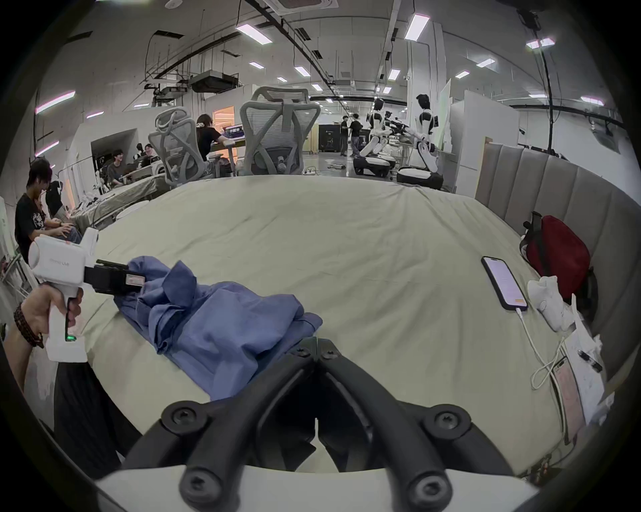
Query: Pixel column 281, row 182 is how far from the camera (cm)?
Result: ~87.3 cm
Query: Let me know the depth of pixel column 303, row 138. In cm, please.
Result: ~113.6 cm
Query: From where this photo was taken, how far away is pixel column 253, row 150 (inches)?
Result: ~41.6 in
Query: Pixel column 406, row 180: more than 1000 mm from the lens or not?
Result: Yes
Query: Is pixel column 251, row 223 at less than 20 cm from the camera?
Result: No
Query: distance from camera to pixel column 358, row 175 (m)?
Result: ~3.289 m
